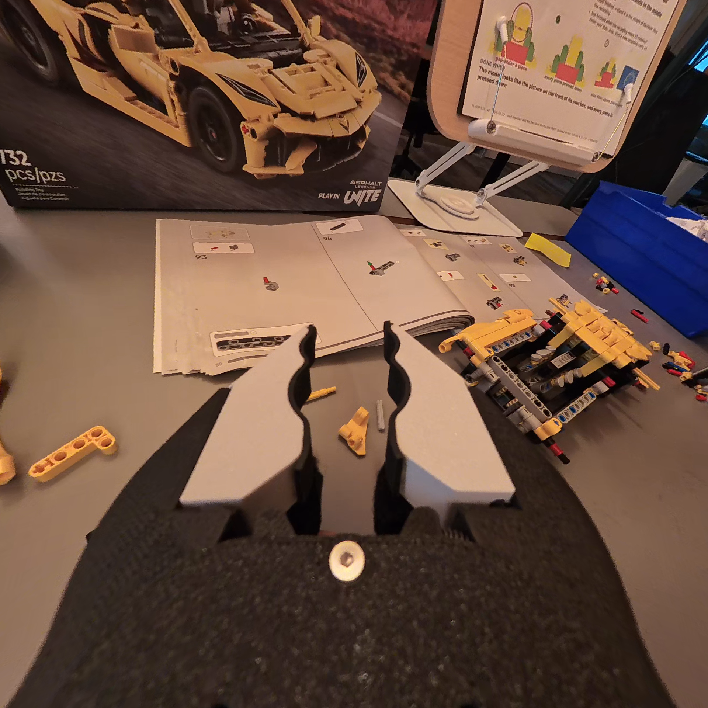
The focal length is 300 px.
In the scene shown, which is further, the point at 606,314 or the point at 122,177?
the point at 606,314

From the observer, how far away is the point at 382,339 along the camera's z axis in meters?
0.26

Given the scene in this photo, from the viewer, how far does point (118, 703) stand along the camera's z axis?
1.44 inches

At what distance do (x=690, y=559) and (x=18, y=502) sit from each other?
0.40m

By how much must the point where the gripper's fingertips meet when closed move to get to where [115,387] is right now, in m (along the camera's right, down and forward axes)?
(-0.145, 0.035, 0.028)

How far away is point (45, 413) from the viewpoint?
0.16 meters

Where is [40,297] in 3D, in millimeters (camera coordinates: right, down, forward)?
(-218, -40, 207)

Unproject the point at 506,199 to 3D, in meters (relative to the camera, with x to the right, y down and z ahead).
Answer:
(0.335, -0.340, 0.653)

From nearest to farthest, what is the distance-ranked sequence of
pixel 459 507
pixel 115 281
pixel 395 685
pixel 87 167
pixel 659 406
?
pixel 395 685, pixel 459 507, pixel 115 281, pixel 87 167, pixel 659 406

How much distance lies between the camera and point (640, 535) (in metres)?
0.21

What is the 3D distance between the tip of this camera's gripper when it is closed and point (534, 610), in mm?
123

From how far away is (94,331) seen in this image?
0.20m

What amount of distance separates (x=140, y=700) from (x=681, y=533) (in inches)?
13.06

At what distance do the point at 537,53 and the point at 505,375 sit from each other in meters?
0.39

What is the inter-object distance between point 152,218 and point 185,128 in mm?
88

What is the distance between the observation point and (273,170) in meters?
0.33

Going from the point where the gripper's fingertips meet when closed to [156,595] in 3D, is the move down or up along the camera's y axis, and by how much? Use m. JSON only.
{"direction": "down", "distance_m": 0.052}

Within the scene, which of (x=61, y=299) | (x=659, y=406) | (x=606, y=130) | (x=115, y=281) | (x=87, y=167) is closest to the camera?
(x=61, y=299)

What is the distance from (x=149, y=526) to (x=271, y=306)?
0.21 m

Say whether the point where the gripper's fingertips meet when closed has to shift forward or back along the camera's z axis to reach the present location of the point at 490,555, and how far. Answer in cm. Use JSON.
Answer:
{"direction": "back", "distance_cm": 10.2}

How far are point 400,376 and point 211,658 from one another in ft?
0.26

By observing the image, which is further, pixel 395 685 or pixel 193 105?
pixel 193 105

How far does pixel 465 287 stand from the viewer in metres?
0.35

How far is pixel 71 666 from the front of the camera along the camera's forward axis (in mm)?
42

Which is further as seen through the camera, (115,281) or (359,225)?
(359,225)

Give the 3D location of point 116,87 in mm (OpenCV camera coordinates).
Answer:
(-183, -205, 229)

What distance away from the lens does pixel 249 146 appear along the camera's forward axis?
0.977 ft
